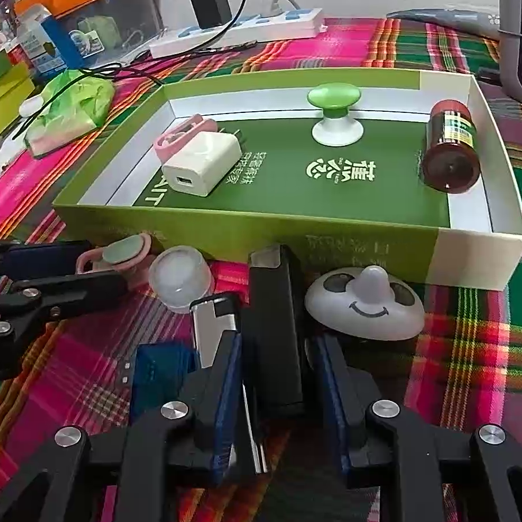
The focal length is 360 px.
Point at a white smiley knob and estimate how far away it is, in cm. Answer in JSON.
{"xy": [364, 305], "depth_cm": 11.7}
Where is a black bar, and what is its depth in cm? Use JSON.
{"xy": [275, 328], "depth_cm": 11.5}
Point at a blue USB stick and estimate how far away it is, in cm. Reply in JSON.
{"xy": [159, 374], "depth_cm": 12.5}
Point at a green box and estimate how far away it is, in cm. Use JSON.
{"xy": [220, 230], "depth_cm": 15.1}
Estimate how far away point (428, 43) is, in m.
0.329
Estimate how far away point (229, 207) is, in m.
0.195
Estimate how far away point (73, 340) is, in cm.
15.9
